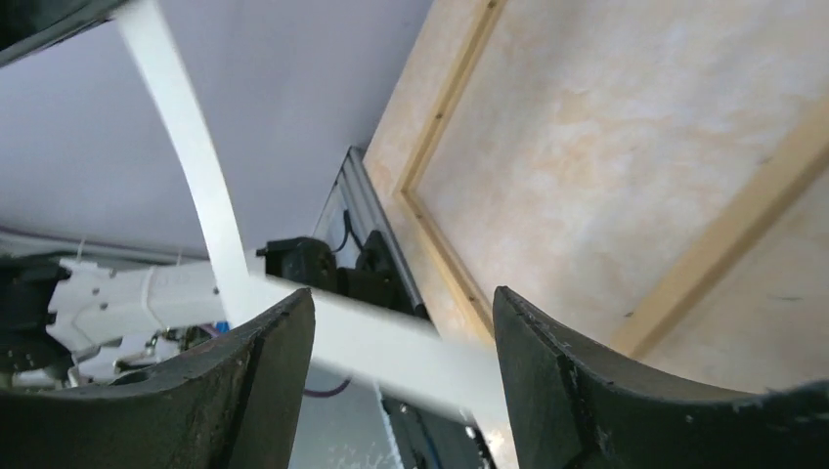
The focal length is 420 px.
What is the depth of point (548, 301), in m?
0.314
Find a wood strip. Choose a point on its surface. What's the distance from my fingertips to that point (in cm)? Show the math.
Where the fingertips would meet: at (403, 295), depth ≈ 14.9 cm
Wood strip: at (787, 175), depth ≈ 19.2 cm
Ahead = object depth - fingertip depth = 19.2 - 14.9 = 4.3 cm
Right of the fingertips ≈ 17.5 cm
Down from the fingertips ≈ -4.9 cm
Total distance = √(ahead² + right² + down²) = √(4.3² + 17.5² + (-4.9)²) = 18.7 cm
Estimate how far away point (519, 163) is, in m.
0.366
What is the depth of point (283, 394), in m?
0.110
